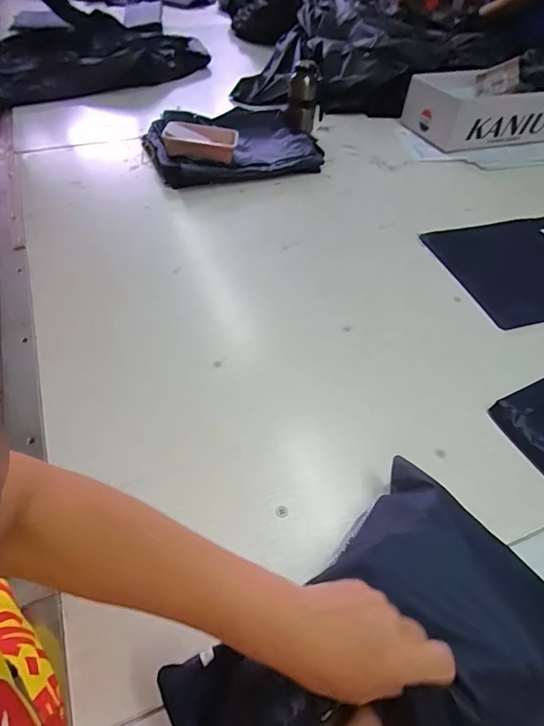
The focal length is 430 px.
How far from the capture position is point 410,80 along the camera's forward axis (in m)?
1.225

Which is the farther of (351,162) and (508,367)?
(351,162)

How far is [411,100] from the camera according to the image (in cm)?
123.8

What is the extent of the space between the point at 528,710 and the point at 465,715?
5.7cm

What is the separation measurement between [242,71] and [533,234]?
3.854 ft

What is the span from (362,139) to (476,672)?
4.105 ft

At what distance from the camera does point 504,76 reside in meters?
1.187

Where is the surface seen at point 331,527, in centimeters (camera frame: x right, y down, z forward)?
(6.6, 18.6, 48.4)

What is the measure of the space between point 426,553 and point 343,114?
1.367 metres

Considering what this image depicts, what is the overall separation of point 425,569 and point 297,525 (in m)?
0.153

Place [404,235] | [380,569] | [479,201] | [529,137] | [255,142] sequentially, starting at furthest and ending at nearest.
[529,137] → [255,142] → [479,201] → [404,235] → [380,569]

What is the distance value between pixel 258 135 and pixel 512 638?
114.0cm

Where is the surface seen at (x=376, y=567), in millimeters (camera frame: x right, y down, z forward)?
(90, 179, 376)

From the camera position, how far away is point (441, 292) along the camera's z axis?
2.468 ft

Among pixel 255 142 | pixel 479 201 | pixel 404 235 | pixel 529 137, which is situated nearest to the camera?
pixel 404 235

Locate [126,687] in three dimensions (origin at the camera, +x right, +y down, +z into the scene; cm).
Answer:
(-13.3, 29.5, 37.6)

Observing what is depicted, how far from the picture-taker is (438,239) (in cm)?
88.7

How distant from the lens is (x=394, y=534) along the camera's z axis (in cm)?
39.8

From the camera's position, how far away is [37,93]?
137.5 centimetres

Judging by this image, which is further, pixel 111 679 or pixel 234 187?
pixel 234 187

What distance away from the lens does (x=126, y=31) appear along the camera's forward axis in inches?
70.81

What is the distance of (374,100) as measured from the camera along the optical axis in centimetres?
134.3

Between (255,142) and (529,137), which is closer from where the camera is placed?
(255,142)
